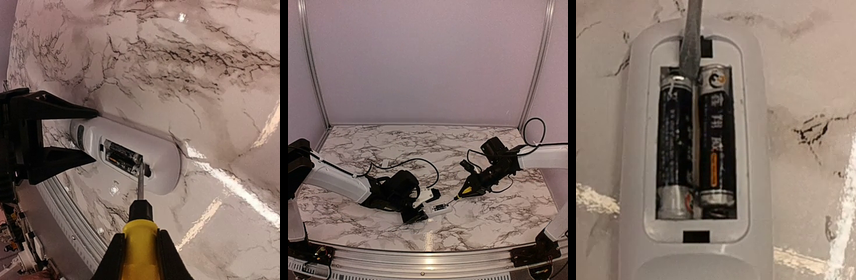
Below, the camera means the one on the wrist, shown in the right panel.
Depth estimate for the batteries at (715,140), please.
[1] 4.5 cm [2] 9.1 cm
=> [2]
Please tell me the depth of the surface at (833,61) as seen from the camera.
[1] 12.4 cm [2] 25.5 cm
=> [1]
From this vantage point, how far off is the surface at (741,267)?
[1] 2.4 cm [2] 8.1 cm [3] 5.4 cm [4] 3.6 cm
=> [2]
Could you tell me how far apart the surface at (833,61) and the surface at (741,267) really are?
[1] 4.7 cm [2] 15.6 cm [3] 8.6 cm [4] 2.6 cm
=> [3]
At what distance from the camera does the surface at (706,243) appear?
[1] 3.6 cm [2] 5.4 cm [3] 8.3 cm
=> [3]
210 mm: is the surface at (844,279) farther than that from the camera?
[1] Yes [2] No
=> [2]
